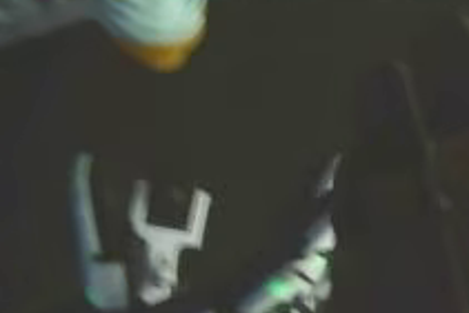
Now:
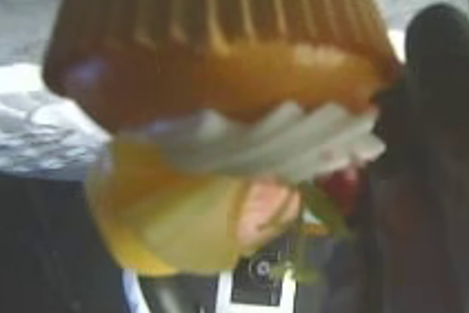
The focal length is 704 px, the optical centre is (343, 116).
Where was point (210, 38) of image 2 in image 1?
out of view
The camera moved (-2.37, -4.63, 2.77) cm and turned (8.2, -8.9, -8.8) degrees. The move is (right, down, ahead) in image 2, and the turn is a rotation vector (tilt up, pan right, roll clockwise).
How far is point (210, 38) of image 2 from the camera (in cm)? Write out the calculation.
In image 1: out of view, so can't triangulate
Estimated depth ≈ 9.4 cm
